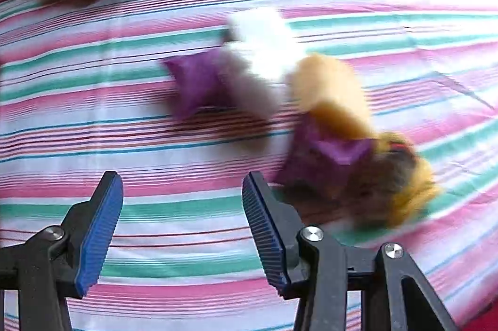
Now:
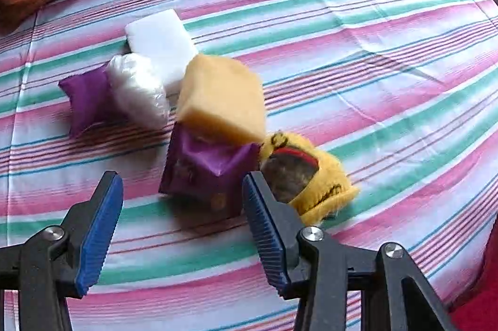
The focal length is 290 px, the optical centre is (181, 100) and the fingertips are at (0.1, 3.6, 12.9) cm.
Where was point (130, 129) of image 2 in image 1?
[235, 116]
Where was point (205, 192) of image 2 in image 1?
[322, 181]
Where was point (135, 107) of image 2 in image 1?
[251, 95]
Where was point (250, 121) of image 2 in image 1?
[364, 119]
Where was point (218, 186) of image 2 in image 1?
[337, 176]
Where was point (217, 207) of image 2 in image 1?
[329, 197]
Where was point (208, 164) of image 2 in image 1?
[333, 154]
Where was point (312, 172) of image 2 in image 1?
[415, 167]
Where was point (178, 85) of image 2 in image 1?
[289, 79]
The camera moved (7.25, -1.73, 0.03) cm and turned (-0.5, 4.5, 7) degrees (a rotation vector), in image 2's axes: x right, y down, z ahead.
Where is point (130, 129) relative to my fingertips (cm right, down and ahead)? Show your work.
In image 1: (235, 116)
Lens distortion: small
Without the rotation = (235, 116) rotated by (0.5, -4.5, -7) degrees = (213, 108)
Disparity in x = 213 − 130 = 83 px
Pixels from centre = 213 − 181 = 32 px
Depth = (focal length × move right − pixels from centre × move ahead) ÷ disparity = (290 × 7.25 − 32 × 0.03) ÷ 83 = (2102.5 − 0.96) ÷ 83 = 2101.54 ÷ 83 = 25.3 cm
Right of the camera ≈ -4.6 cm
Down from the camera ≈ 2.5 cm
From the fingertips = (right, down, depth) − fingertips = (-4.6, 2.5, 25.3) − (0.1, 3.6, 12.9) = (-4.7, -1.1, 12.4) cm
Between the fingers? no
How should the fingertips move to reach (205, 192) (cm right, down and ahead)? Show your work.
In image 1: (322, 181)
Lens distortion: too large to triangulate
Estimated depth ≈ 17.8 cm
Right of the camera ≈ 1.5 cm
Down from the camera ≈ 5.8 cm
From the fingertips = (right, down, depth) − fingertips = (1.5, 5.8, 17.8) − (0.1, 3.6, 12.9) = (1.4, 2.2, 4.9) cm
Between the fingers? no
